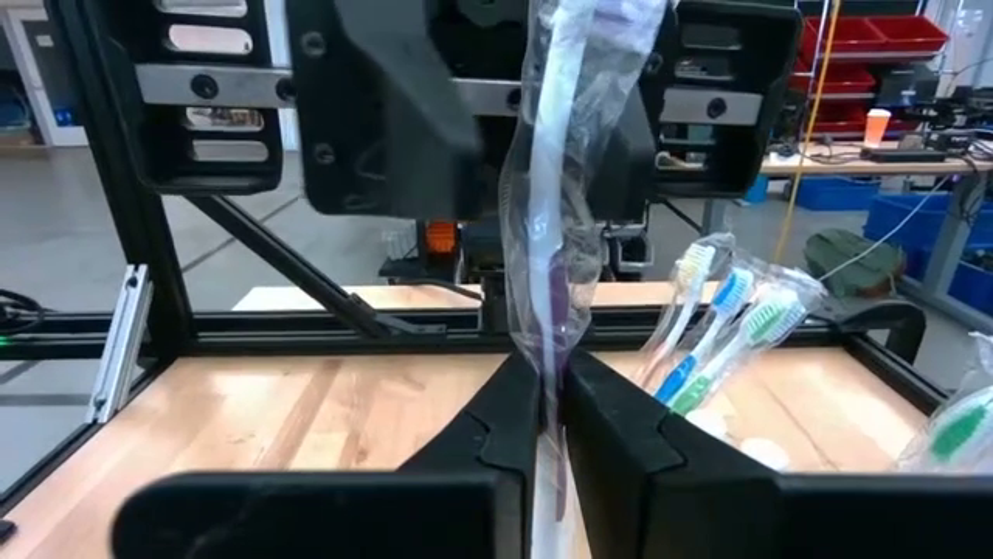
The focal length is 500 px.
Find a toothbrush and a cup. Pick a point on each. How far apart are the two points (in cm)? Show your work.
Toothbrush: at (778, 312), depth ≈ 26.5 cm
Cup: at (877, 121), depth ≈ 233.8 cm
Offset in the image plane ≈ 181.0 cm
Depth offset = 233.8 - 26.5 = 207.3 cm
Total distance = √(offset in the image plane² + depth offset²) = √(181.0² + 207.3²) = 275.2 cm
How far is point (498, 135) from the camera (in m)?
0.147
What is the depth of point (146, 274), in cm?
49.6
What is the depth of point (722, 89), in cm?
14.8
